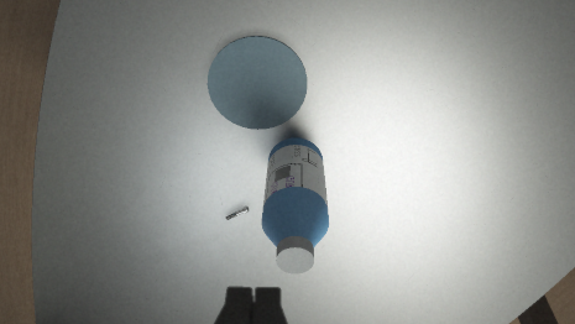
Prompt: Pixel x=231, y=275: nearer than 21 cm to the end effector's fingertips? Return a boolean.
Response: false

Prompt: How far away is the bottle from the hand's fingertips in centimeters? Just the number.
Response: 20.9

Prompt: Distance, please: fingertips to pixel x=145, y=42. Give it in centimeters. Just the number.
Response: 31.6

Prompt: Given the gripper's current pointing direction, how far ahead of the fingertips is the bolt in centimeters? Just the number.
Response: 29.2

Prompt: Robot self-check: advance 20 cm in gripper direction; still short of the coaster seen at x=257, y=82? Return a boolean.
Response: true

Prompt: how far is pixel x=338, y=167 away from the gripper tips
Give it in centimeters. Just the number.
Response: 32.4

